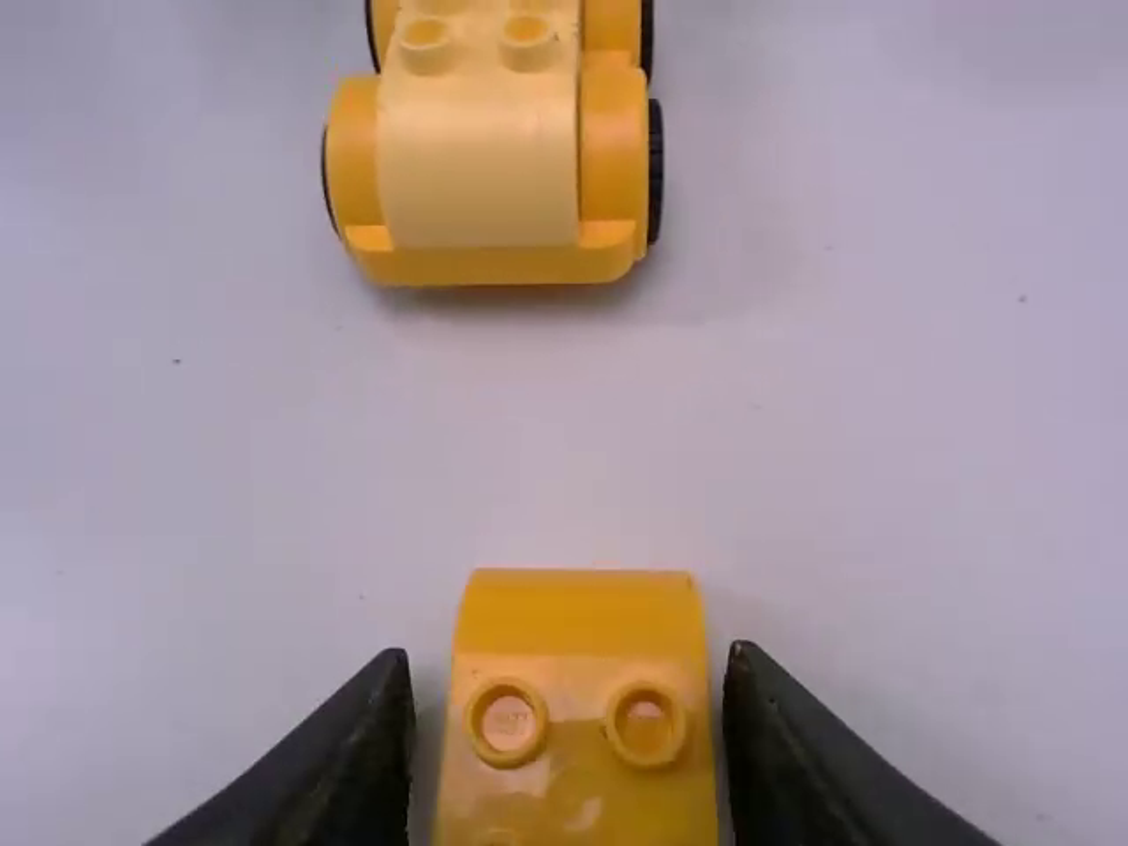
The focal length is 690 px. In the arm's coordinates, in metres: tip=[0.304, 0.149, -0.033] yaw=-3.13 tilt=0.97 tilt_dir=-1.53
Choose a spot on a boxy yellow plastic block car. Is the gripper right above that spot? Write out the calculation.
Boxy yellow plastic block car: pixel (496, 159)
Where the gripper would land: (571, 684)
Gap right in the image: about -0.011 m
Gap up in the image: about 0.075 m
Image right, in the arm's axes = (cos(yaw), sin(yaw)) = (cos(-3.13), sin(-3.13)) = (-1.000, -0.012)
Image up, in the arm's axes = (-sin(yaw), cos(yaw)) = (0.012, -1.000)
Move = gap right * image right + gap up * image up = -0.011 * (-1.000, -0.012) + 0.075 * (0.012, -1.000) = (0.012, -0.075) m
New position = tip + move = (0.304, 0.149) + (0.012, -0.075) = (0.316, 0.074) m
Distance to move = sqrt(0.012^2 + (-0.075)^2) = 0.076 m
Lined up (within 0.02 m)? 0.076 >= 0.02, so no
